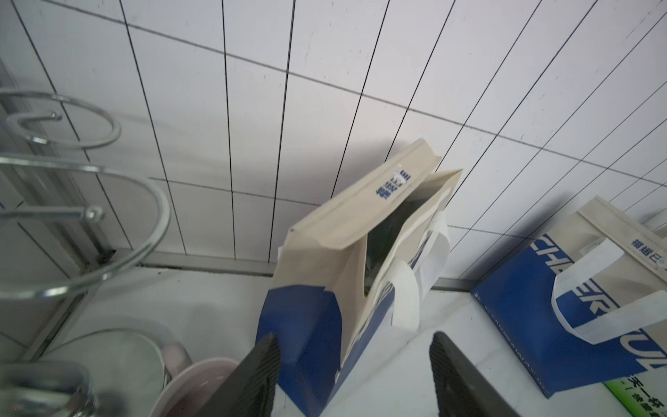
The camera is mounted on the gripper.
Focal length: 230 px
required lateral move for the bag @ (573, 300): right
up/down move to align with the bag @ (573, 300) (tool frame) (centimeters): down 18.4
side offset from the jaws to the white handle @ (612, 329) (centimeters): right 36.2
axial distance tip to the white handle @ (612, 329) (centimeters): 15.2
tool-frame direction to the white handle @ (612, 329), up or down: down
